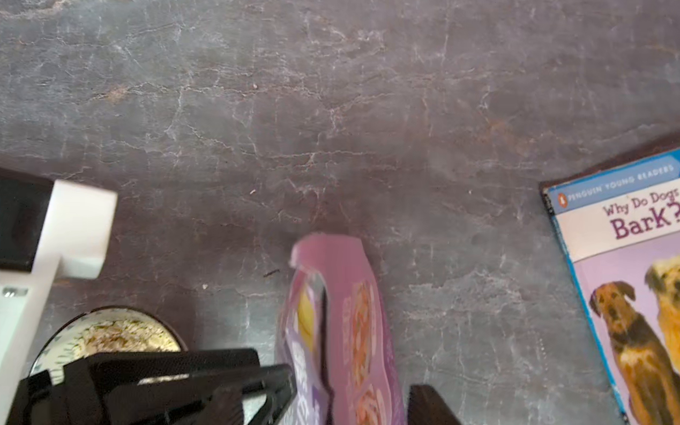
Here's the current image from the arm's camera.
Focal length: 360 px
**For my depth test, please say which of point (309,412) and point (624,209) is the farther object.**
point (624,209)

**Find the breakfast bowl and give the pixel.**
(60,337)

